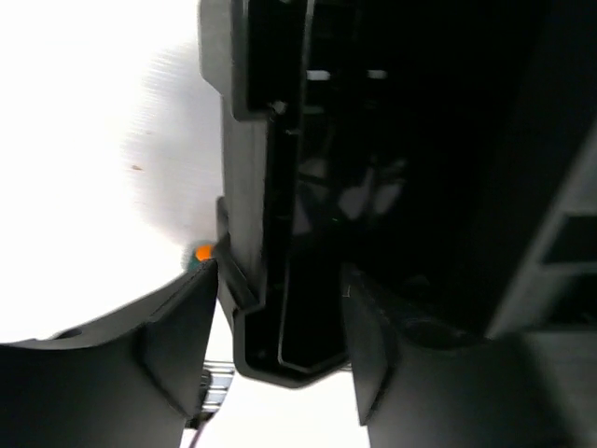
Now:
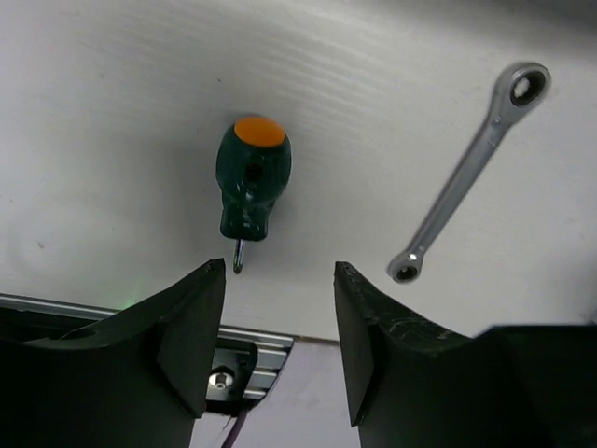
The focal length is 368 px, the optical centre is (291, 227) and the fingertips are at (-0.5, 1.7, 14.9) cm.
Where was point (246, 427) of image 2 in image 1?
[205, 435]
